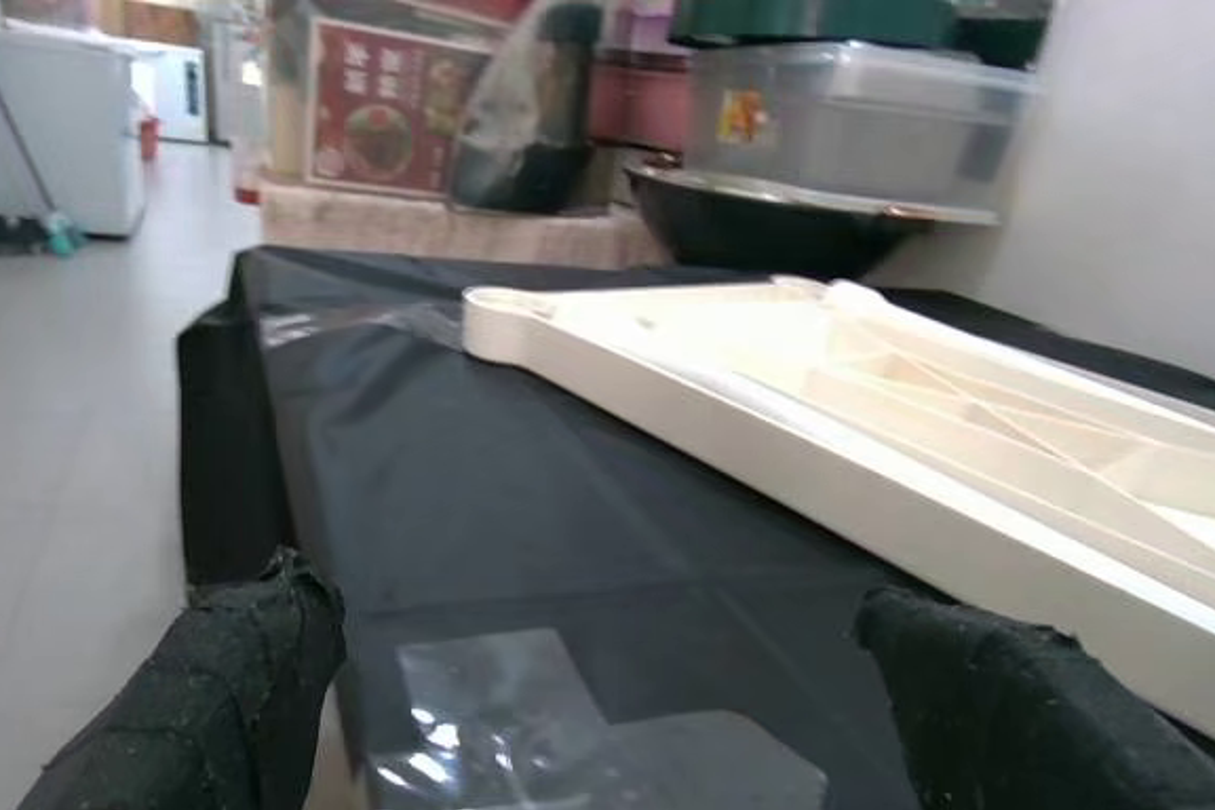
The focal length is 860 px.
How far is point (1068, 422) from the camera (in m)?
0.487
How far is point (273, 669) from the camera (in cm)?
8.0
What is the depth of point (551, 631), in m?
0.290
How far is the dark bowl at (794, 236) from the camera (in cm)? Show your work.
Real size ≈ 27.1 cm
Endpoints: (639, 207), (886, 254)
Size in pixels = √((886 − 639)² + (254 − 207)²) = 251 px
Distance = focal length × real size ÷ size in pixels = 860 × 27.1 ÷ 251 = 92.9 cm
